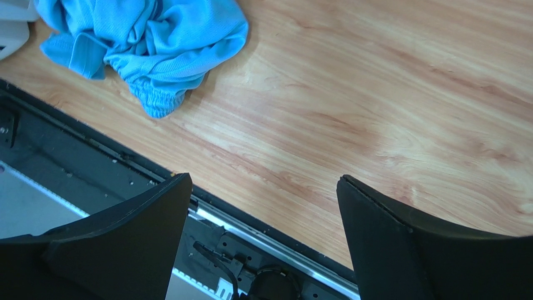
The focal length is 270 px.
(1) How far away does the gathered waistband @ <156, 100> sit from the point where this was shot?
Solution: Roughly 0.323 m.
(2) lateral offset of the gathered waistband @ <156, 100> from the gripper fingers?
Solution: Should be 0.129 m to the left.
